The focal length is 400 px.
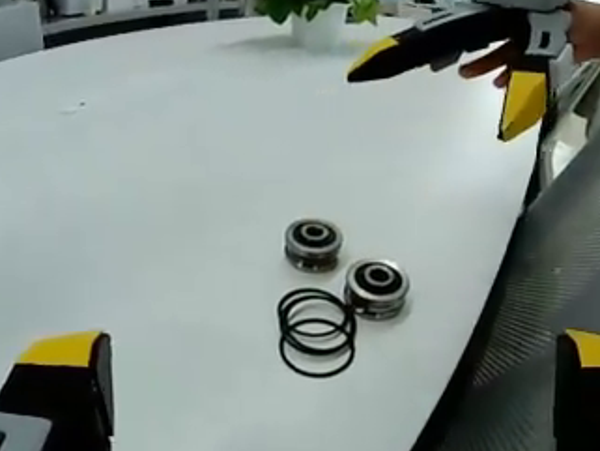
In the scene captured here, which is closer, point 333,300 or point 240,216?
point 333,300

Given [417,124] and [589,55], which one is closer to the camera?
[589,55]

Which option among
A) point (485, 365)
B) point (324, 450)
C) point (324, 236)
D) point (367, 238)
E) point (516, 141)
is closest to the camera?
point (324, 450)

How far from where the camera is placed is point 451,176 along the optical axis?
0.414 meters

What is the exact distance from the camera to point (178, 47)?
36.28 inches

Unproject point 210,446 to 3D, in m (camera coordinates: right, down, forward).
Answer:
(-0.048, 0.113, 0.175)

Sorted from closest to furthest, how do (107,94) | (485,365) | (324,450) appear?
1. (324,450)
2. (485,365)
3. (107,94)

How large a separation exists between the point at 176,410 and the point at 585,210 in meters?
0.314

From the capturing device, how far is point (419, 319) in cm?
25.0

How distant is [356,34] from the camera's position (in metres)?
1.231

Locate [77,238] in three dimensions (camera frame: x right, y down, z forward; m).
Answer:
(-0.188, 0.018, 0.297)

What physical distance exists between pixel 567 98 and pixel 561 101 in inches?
0.91

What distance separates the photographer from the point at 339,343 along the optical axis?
234 millimetres

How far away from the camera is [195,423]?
7.25 inches

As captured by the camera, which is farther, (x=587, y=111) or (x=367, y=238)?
(x=587, y=111)

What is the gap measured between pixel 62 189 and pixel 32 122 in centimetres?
24.4

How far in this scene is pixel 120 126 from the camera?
0.490 m

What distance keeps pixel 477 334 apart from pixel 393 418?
0.358 ft

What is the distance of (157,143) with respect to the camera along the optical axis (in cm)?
45.1

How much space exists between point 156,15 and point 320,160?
262.3 centimetres

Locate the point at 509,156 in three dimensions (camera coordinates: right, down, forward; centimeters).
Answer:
(27.6, -8.5, 46.6)

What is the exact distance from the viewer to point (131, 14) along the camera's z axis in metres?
2.086

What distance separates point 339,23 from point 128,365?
3.152 feet
